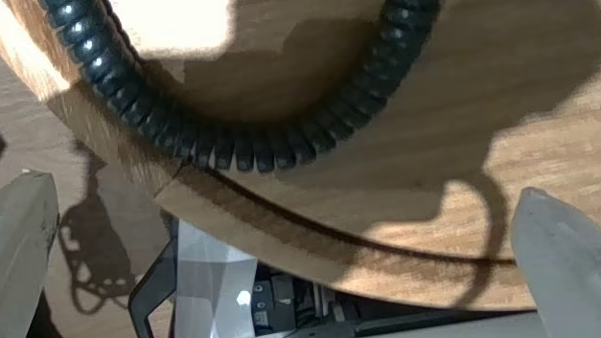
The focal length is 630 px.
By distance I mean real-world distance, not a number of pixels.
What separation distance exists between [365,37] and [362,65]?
1.2 centimetres

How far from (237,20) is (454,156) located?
83 mm

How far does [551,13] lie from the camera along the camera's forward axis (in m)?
0.190

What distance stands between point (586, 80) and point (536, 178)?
1.35 inches

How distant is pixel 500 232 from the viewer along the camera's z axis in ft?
0.743

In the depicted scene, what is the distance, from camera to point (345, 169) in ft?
0.674

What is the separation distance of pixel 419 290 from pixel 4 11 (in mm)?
160

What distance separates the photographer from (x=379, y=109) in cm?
18.0

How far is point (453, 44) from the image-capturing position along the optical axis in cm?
19.1

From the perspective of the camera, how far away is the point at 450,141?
8.13 inches

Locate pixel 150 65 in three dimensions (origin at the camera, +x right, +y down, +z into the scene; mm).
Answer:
(-44, -30, 182)

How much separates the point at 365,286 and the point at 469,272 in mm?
41

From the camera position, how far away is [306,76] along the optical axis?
0.621ft

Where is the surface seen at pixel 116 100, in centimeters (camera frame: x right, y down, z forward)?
(-5.1, -1.9, 17.3)

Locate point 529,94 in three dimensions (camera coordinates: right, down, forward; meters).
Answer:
(0.070, -0.022, 0.202)

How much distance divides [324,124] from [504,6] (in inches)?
2.37

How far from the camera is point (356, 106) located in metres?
0.179

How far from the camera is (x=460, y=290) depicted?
0.746 ft
